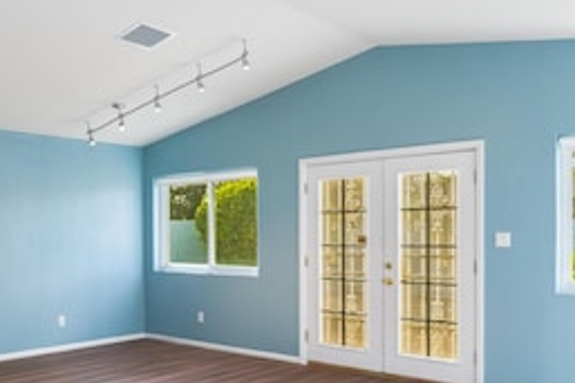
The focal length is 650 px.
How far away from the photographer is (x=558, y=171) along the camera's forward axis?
200 inches

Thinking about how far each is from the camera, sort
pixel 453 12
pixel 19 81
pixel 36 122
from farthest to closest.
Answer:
1. pixel 36 122
2. pixel 19 81
3. pixel 453 12

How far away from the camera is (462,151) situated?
5661 millimetres

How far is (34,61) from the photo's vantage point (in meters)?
5.48

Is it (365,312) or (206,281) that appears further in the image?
(206,281)

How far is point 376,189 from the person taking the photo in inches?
246

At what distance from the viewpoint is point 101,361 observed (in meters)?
6.83

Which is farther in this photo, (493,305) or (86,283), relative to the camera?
(86,283)

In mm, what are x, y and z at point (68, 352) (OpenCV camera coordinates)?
(-2493, 1854, 7350)

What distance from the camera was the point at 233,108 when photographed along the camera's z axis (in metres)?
7.46

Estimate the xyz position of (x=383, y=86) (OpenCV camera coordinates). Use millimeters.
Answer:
(907, -964, 6220)

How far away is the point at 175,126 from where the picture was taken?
25.7 feet

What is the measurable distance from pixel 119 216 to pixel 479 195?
4.61 m

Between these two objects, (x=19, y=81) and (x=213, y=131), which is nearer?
(x=19, y=81)

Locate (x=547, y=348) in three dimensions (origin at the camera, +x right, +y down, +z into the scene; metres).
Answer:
(2.04, 1.24, 5.03)

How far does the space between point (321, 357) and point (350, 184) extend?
178cm

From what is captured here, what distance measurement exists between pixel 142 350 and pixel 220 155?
7.96 feet

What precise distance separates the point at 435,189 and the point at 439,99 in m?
0.79

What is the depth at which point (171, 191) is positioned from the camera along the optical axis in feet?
27.5

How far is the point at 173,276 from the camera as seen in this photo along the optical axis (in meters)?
8.09

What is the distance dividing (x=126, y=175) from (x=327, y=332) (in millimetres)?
3427

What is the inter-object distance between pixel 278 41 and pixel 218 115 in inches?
80.7

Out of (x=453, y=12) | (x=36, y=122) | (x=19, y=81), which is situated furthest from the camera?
(x=36, y=122)
